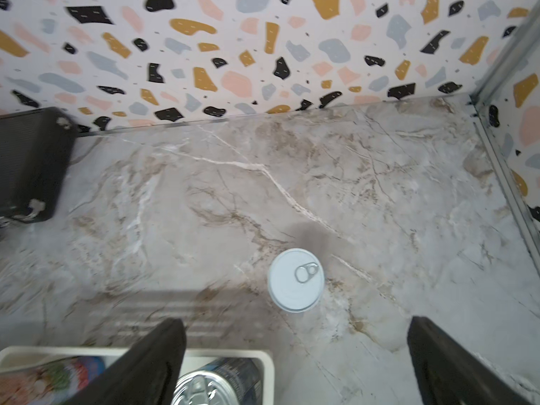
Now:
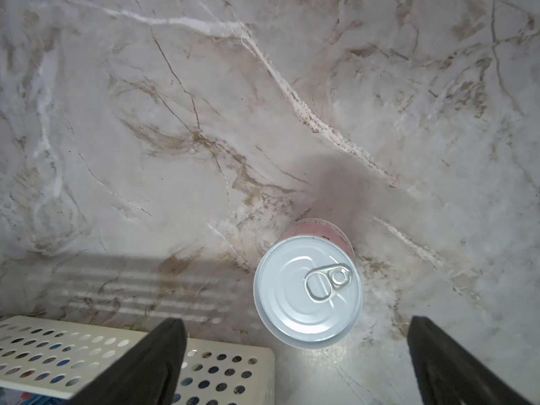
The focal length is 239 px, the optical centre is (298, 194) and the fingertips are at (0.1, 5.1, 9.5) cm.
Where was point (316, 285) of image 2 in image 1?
[300, 275]
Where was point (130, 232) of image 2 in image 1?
[181, 273]
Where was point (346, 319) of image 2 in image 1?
[316, 295]
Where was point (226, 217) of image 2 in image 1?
[246, 259]
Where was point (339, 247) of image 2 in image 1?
[312, 255]
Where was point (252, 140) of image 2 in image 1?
[265, 216]
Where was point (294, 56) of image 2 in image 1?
[287, 178]
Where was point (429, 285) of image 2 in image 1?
[366, 293]
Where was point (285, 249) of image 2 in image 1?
[284, 258]
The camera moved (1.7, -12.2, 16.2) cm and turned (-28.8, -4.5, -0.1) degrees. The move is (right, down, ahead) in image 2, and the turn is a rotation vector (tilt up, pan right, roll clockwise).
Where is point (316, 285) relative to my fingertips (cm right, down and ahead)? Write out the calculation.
Match in image 1: (300, 275)
Lens distortion: small
Corrected for the turn = (300, 275) rotated by (28.8, 4.5, 0.1) degrees = (319, 152)
Shift in y = 152 - 285 = -133 px
Pixels from centre = 152 - 194 = -42 px
Depth = (focal length * move down - pixels from centre * move ahead) / shift = (239 * (-12.2) - (-42) * 16.2) / (-133) = (-2915.8 - (-680.4)) / (-133) = -2235.4 / (-133) = 16.8 cm
Right of the camera ≈ 1.3 cm
Down from the camera ≈ 6.0 cm
Offset = (right, down, depth) - fingertips = (1.3, 6.0, 16.8) - (0.1, 5.1, 9.5) = (1.2, 0.9, 7.3) cm
If I closed now, would that point be between the fingertips? no
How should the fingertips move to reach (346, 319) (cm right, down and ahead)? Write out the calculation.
Match in image 1: (316, 295)
Lens distortion: small
Corrected for the turn = (316, 295) rotated by (28.8, 4.5, 0.1) degrees = (333, 170)
Shift in y = 170 - 319 = -149 px
Pixels from centre = 170 - 194 = -24 px
Depth = (focal length * move down - pixels from centre * move ahead) / shift = (239 * (-12.2) - (-24) * 16.2) / (-149) = (-2915.8 - (-388.8)) / (-149) = -2527 / (-149) = 17.0 cm
Right of the camera ≈ 3.4 cm
Down from the camera ≈ 8.3 cm
Offset = (right, down, depth) - fingertips = (3.4, 8.3, 17.0) - (0.1, 5.1, 9.5) = (3.3, 3.2, 7.5) cm
If I closed now, would that point be between the fingertips? no
